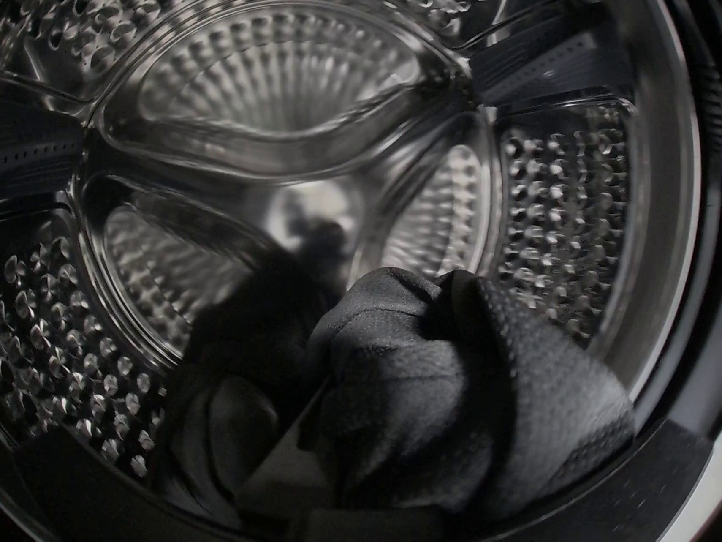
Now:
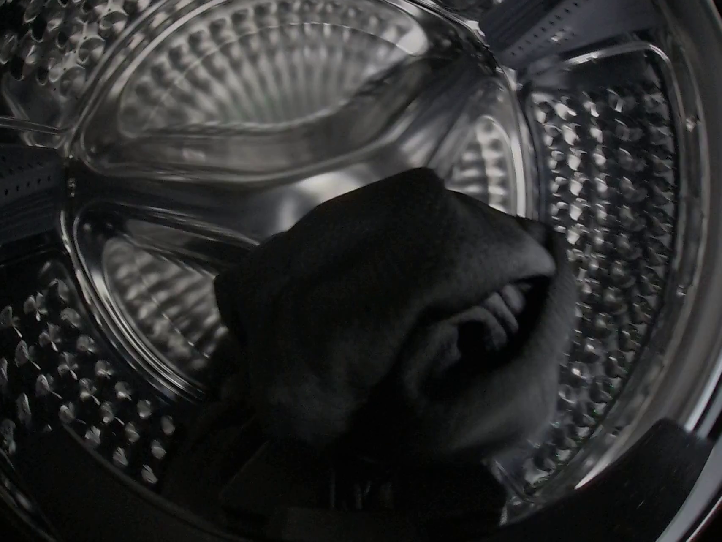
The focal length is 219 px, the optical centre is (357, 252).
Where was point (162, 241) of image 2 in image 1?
[164, 215]
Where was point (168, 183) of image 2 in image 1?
[175, 167]
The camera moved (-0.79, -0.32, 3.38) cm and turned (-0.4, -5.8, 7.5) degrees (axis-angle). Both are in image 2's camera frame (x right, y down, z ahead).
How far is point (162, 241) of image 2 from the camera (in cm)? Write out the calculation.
In image 1: (164, 215)
Lens distortion: too large to triangulate
Depth ≈ 13.1 cm
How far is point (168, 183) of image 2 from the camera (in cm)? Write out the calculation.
In image 1: (175, 167)
Lens distortion: too large to triangulate
Depth ≈ 12.1 cm
